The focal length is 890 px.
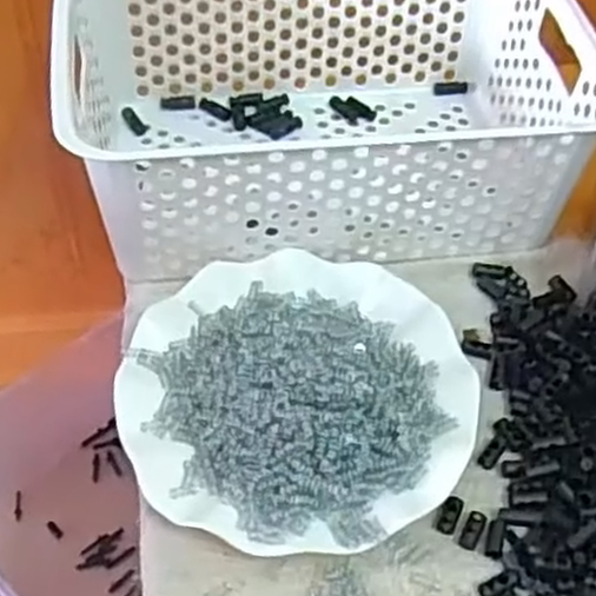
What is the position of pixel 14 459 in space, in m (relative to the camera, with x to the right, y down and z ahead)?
(-0.306, 0.175, 0.960)

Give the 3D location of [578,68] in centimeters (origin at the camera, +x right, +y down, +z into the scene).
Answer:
(16.9, -13.7, 53.6)

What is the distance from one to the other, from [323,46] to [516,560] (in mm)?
378

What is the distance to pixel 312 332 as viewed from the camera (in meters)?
0.453

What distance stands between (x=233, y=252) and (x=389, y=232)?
0.305 feet

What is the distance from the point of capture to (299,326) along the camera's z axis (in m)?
0.460

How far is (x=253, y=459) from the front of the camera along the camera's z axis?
43.0cm

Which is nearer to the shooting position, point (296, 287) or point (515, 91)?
point (296, 287)

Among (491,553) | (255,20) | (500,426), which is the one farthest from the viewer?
(255,20)

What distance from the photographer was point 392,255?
0.545 metres

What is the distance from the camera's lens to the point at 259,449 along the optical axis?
43.1 centimetres

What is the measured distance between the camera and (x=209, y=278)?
512 mm

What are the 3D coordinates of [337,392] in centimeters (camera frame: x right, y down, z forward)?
(1.9, 4.6, 43.4)

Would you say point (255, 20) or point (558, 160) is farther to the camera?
point (255, 20)

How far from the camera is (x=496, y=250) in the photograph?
21.68 inches

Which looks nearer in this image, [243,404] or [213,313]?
[243,404]

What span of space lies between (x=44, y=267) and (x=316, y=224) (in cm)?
50.2

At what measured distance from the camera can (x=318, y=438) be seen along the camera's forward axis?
1.415 ft

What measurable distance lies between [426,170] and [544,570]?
0.711 ft

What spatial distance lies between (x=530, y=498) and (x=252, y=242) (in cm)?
21.3

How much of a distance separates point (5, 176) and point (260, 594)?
0.534 m

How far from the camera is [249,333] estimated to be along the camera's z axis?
469mm

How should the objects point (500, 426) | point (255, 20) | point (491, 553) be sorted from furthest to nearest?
point (255, 20) > point (500, 426) > point (491, 553)
